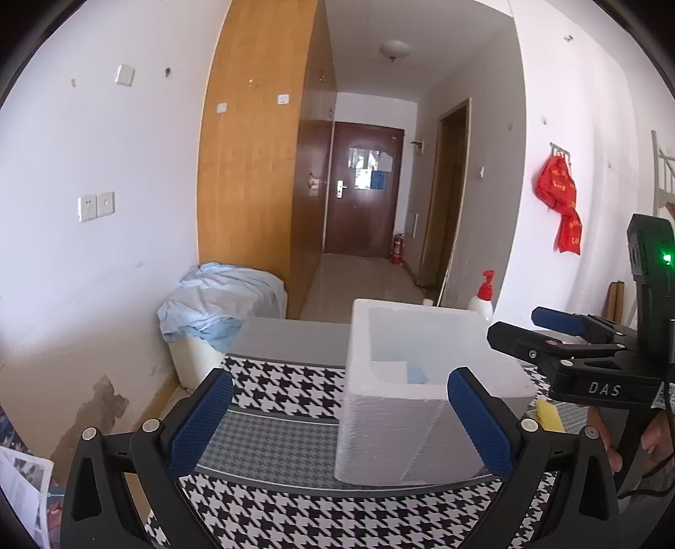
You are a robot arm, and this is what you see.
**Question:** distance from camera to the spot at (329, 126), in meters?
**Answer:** 2.756 meters

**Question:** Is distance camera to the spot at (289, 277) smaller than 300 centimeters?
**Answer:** Yes

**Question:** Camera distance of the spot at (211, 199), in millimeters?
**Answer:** 1292 millimeters

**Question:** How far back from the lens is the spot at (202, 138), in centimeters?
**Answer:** 114.2 centimeters

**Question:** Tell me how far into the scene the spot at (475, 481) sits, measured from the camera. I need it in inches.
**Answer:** 9.3 inches

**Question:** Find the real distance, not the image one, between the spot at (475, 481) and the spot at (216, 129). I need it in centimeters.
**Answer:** 170.5 centimeters

